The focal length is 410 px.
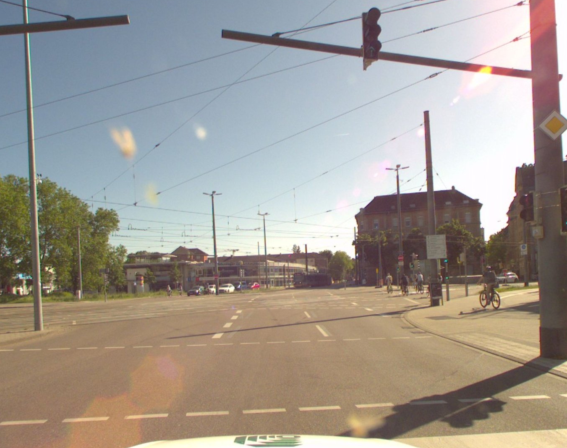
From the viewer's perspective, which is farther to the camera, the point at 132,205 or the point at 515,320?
the point at 132,205

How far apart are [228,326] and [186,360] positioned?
258 inches

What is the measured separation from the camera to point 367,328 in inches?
525

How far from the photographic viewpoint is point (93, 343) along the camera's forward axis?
10670 millimetres

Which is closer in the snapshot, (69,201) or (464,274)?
(69,201)

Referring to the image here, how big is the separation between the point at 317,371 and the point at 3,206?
203ft

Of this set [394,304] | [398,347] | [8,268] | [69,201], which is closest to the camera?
[398,347]

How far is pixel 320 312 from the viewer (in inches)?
784

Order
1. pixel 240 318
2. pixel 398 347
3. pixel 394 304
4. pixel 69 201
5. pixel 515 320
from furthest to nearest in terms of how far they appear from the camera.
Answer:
pixel 69 201 > pixel 394 304 > pixel 240 318 > pixel 515 320 > pixel 398 347

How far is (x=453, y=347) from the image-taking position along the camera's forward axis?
30.4ft

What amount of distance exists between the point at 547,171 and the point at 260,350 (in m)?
6.77

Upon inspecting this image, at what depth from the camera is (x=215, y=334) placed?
12173 mm

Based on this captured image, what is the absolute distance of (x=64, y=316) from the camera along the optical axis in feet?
72.1

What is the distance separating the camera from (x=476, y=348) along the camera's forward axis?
9.14 m

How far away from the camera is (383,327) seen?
44.1ft

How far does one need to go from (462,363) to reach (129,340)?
8.72 m

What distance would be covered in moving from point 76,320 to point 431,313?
647 inches

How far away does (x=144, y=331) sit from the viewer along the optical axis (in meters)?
13.2

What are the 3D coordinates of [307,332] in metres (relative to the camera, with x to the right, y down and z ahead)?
(0.71, 3.37, 12.43)

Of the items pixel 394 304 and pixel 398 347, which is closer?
pixel 398 347

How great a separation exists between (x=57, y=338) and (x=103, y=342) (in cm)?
222

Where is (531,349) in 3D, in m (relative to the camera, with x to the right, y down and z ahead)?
(5.20, 2.63, 8.58)

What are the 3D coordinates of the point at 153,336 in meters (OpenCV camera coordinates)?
(-4.06, 3.46, 12.10)
